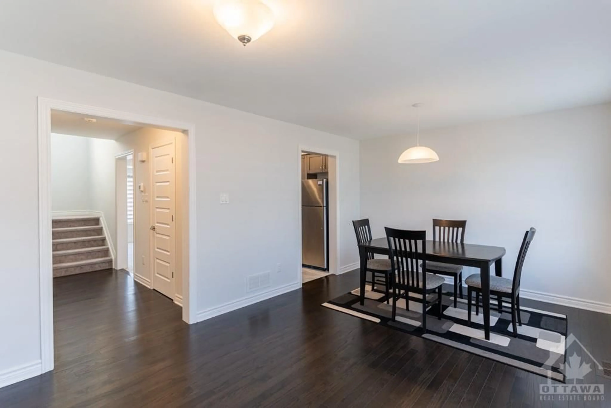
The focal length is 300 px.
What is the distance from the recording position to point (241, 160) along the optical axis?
12.0 ft

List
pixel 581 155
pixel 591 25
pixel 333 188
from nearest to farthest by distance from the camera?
pixel 591 25, pixel 581 155, pixel 333 188

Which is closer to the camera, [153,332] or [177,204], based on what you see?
[153,332]

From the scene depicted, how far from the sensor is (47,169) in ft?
7.54

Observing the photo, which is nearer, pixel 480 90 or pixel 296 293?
pixel 480 90

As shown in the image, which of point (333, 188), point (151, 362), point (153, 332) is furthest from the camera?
point (333, 188)

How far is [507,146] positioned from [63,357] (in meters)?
5.41

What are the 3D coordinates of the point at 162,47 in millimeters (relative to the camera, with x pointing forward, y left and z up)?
(2080, 998, 1090)

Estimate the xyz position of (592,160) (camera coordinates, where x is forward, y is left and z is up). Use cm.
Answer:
(349, -336, 52)

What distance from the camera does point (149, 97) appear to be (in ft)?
9.31

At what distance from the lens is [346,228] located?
5.33 m

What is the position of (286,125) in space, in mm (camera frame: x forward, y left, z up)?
(4215, 262, 1105)

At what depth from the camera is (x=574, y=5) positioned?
1.63 meters

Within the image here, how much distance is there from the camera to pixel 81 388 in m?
2.10

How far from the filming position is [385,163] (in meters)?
5.27

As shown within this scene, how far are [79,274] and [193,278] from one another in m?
3.38

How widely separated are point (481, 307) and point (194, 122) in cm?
397

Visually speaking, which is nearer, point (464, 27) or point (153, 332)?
point (464, 27)

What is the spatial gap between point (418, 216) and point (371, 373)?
10.3ft

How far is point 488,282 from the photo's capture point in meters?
2.81

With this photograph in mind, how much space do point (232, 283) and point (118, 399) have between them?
1667 mm

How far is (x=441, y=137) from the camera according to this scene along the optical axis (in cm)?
462

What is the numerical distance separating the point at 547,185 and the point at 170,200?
4822mm
